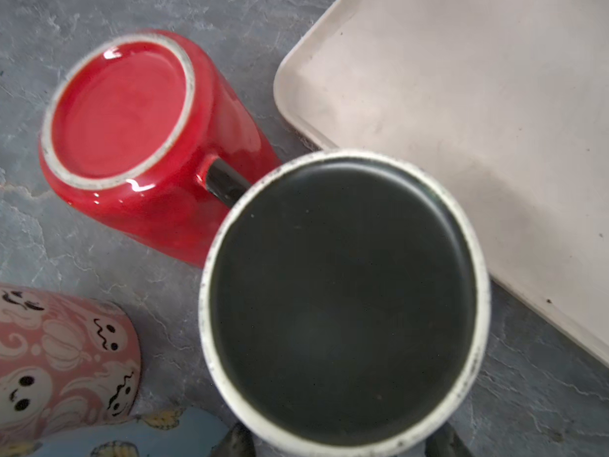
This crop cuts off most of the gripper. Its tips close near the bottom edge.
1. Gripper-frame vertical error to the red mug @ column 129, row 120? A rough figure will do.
You'd move 7 centimetres up.
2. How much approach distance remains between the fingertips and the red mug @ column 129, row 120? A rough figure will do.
Around 8 centimetres forward.
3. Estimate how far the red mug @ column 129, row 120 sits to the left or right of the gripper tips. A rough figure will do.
Roughly 8 centimetres to the left.
